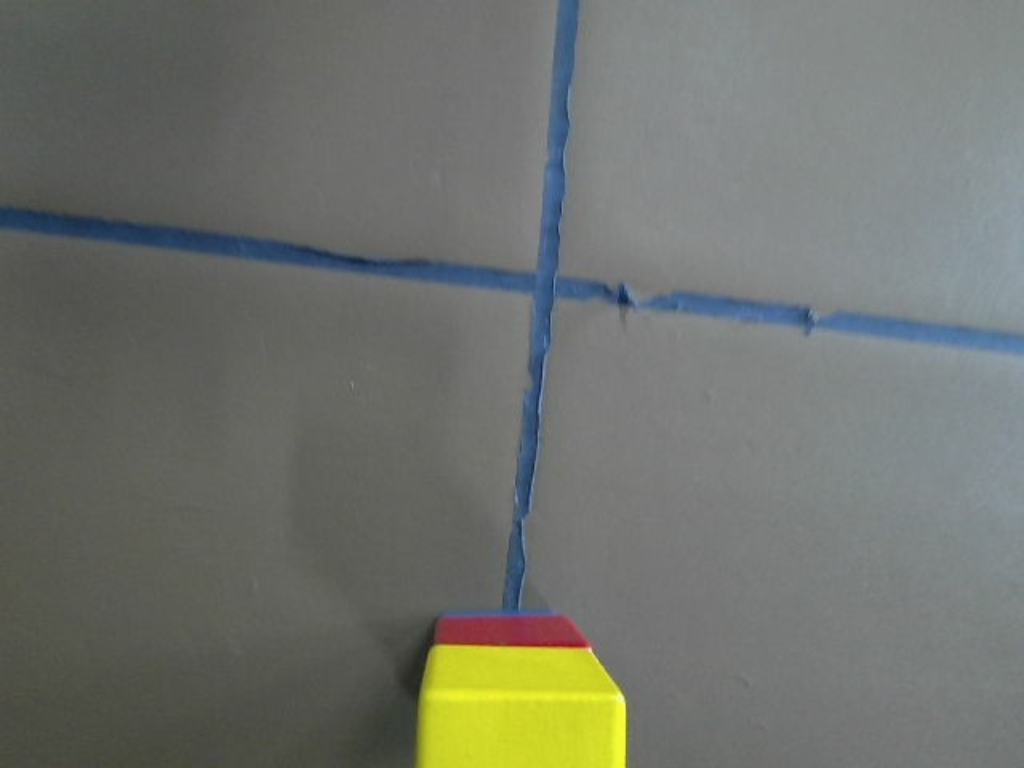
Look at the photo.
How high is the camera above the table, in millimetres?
The camera is at 329 millimetres.
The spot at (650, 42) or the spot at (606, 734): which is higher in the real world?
It's the spot at (606, 734).
